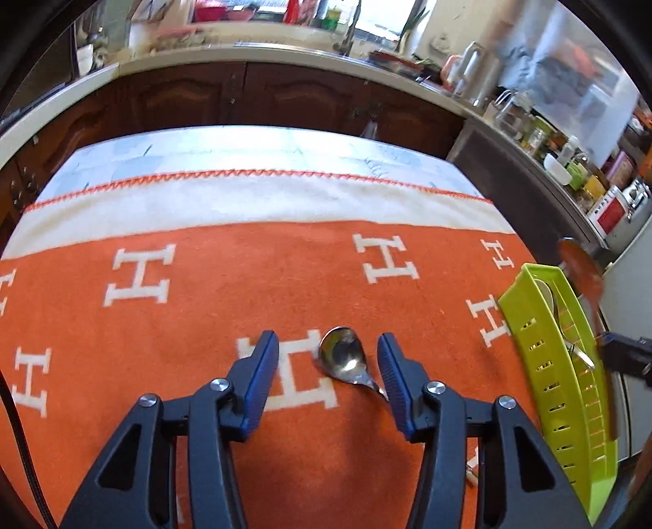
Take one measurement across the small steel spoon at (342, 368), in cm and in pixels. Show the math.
Physical size ≈ 2.2 cm
Edge pixels: (327, 375), (366, 359)
Apparent size = √((366 - 327)² + (375 - 359)²) = 42 px
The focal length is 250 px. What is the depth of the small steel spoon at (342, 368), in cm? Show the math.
Distance = focal length × physical size / apparent size = 250 × 2.2 / 42 = 13.1 cm
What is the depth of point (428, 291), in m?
0.18
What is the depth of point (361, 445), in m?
0.10
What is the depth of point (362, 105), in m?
0.60
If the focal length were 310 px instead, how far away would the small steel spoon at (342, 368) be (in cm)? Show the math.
Distance = focal length × physical size / apparent size = 310 × 2.2 / 42 = 16.2 cm
